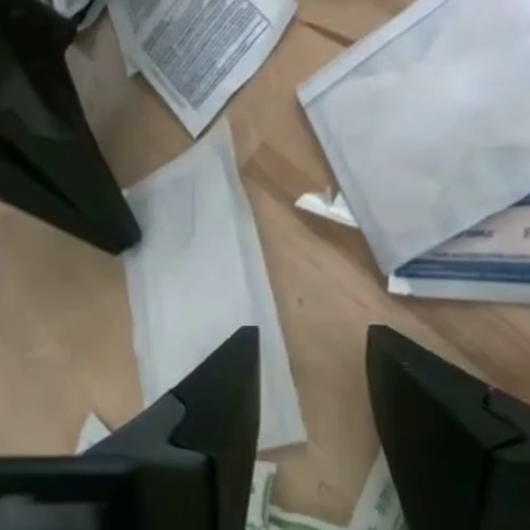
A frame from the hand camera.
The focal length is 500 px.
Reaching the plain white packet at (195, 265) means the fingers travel 3.4 centimeters left, 0.6 centimeters up and 4.1 centimeters forward.
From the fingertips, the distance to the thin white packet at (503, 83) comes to 7.0 centimeters.
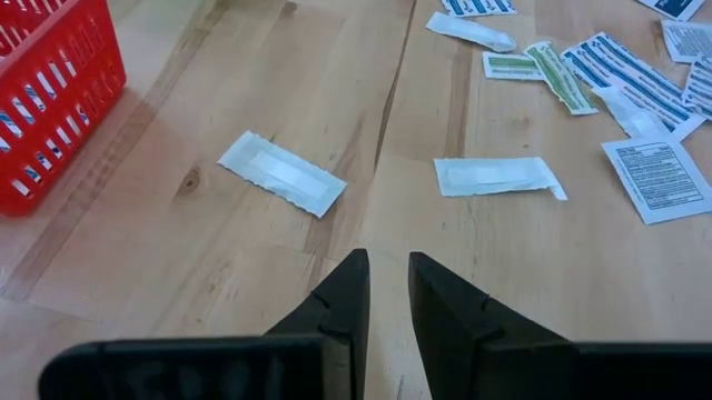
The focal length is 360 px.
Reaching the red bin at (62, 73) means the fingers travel 13.2 centimeters left, 5.5 centimeters up and 5.9 centimeters forward.
